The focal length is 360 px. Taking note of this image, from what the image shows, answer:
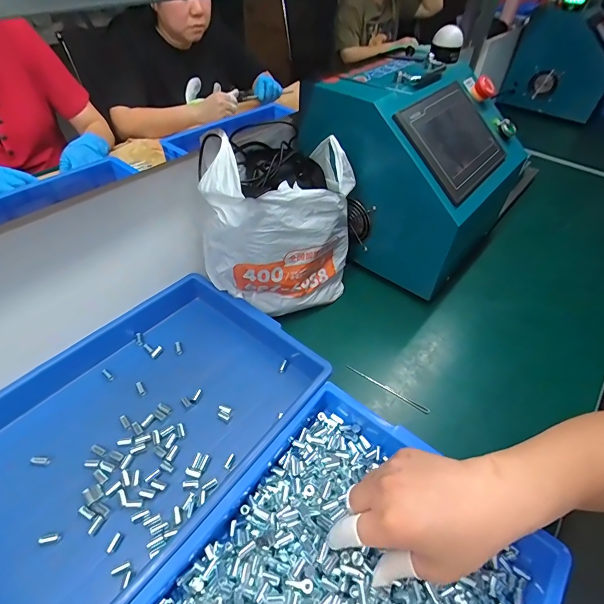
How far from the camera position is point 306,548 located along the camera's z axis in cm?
33.9

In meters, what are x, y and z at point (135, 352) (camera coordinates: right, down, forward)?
(-0.240, 0.073, 0.518)

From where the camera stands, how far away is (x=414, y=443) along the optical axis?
1.343 feet

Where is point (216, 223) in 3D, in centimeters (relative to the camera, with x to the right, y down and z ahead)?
(-10.7, -9.9, 45.3)

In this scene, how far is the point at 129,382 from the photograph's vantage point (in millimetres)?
481

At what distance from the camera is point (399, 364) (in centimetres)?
53.1

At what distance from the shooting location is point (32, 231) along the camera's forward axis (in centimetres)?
67.4

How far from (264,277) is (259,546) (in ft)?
1.022

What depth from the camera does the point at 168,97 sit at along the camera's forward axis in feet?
3.746

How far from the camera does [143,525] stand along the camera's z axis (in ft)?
1.210

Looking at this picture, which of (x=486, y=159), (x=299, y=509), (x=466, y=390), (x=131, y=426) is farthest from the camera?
(x=486, y=159)

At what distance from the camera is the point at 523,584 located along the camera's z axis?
1.129 ft

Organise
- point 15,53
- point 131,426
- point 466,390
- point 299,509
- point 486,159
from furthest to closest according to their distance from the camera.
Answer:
1. point 15,53
2. point 486,159
3. point 466,390
4. point 131,426
5. point 299,509

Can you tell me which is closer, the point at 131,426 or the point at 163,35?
the point at 131,426

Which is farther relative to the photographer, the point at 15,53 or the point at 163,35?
the point at 163,35

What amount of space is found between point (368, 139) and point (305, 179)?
119mm

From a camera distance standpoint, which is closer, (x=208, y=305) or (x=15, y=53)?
(x=208, y=305)

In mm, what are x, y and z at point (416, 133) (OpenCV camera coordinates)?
(154, -226, 485)

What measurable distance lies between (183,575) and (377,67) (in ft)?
2.371

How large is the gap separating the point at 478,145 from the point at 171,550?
2.132ft

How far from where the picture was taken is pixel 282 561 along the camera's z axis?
339mm

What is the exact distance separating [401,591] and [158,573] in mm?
221

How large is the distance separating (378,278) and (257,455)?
365 millimetres
